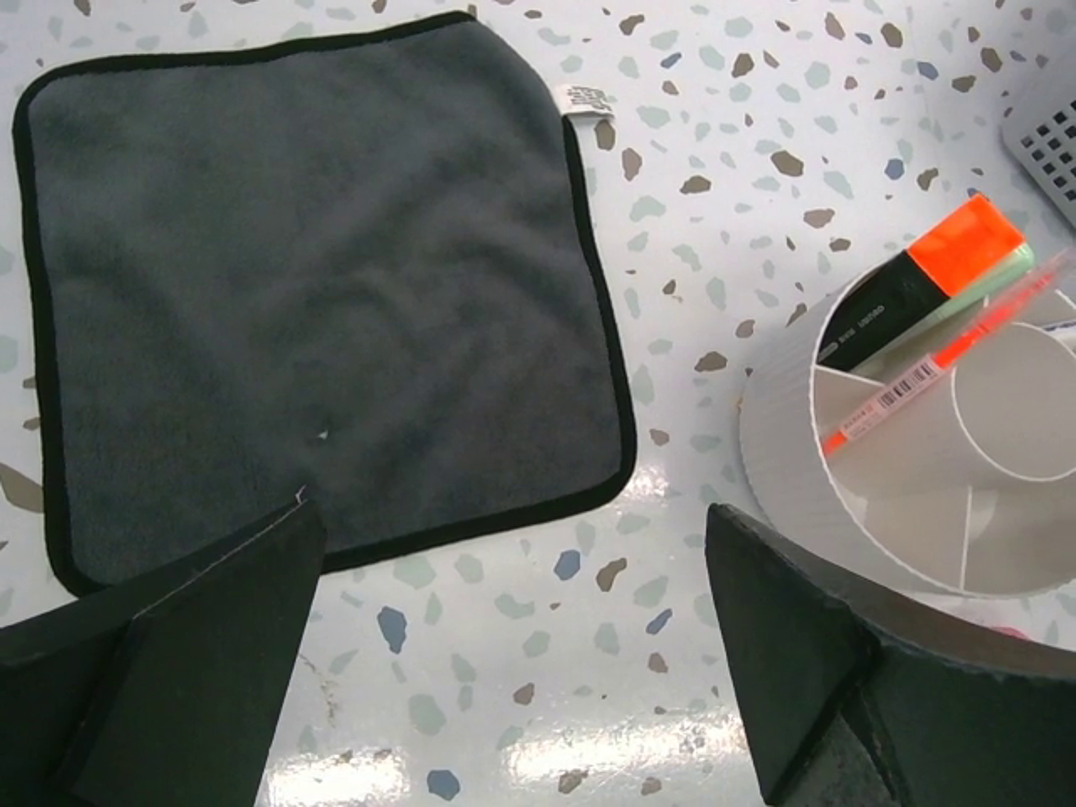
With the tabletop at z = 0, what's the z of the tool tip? I'd estimate 0.181 meters.
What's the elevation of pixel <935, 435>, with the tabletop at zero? It's 0.105 meters up.
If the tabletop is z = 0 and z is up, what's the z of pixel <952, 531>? It's 0.088 meters up.
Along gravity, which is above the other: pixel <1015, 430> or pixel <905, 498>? It's pixel <1015, 430>.
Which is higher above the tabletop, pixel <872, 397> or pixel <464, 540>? It's pixel <872, 397>.
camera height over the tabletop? The camera is at 0.331 meters.
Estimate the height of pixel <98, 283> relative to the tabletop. Its height is 0.000 meters.
